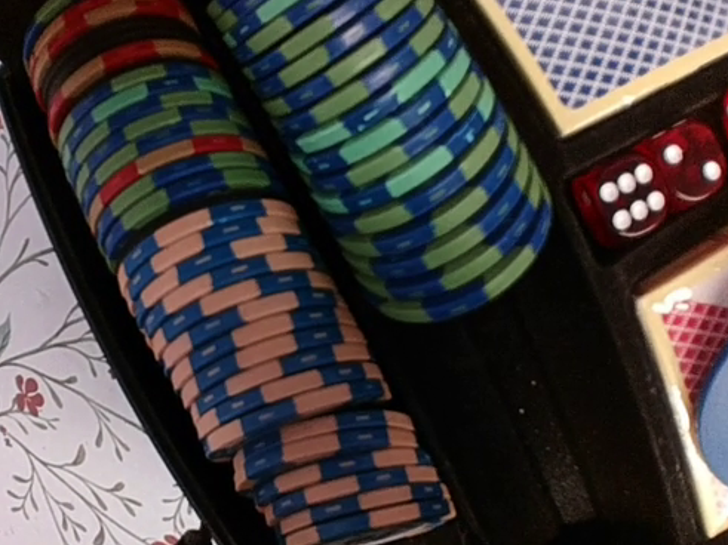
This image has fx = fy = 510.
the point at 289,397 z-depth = 8 cm
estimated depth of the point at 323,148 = 8 cm
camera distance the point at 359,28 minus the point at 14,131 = -2 cm
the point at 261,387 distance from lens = 8 cm
